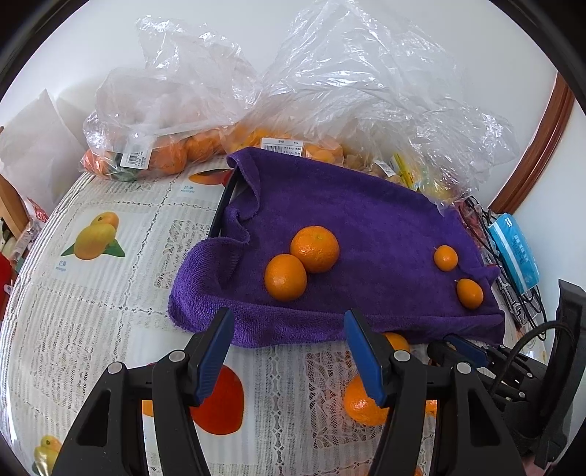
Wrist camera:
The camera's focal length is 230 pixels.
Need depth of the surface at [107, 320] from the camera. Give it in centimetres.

The depth is 12.9 cm.

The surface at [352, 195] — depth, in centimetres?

It's roughly 29.1 cm from the lens.

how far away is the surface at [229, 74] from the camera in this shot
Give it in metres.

About 0.143 m from the camera.

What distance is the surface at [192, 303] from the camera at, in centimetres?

Roughly 13.0 cm.

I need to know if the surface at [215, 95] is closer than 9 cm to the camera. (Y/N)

N.

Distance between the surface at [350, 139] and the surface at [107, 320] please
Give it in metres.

About 0.328 m.

